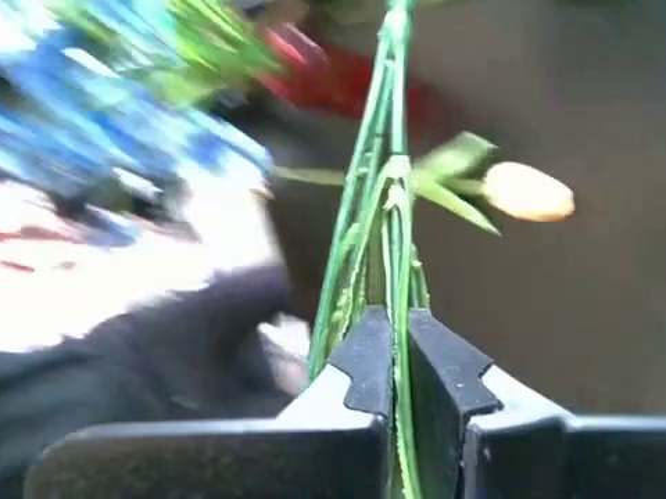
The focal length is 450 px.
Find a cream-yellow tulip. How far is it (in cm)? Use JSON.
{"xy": [527, 191], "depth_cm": 34.0}
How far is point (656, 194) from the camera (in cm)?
28.6
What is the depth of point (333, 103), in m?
0.401
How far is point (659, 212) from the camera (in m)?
0.285
